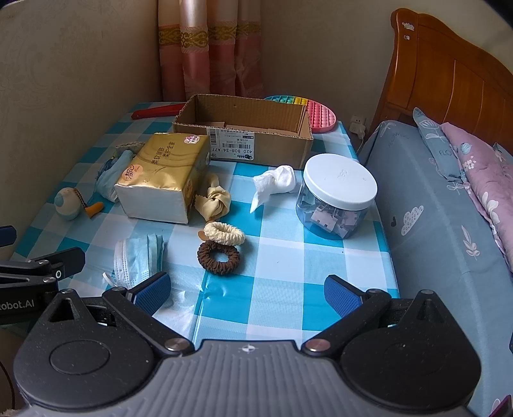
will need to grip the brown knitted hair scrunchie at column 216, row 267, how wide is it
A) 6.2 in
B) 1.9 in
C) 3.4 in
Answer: B
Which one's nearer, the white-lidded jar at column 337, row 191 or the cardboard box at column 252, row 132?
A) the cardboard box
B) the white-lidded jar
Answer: B
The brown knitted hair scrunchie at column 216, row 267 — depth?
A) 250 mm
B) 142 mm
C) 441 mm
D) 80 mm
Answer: A
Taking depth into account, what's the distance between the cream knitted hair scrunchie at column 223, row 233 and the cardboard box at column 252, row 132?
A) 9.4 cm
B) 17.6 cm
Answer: B
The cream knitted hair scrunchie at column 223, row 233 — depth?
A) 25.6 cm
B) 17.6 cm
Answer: A
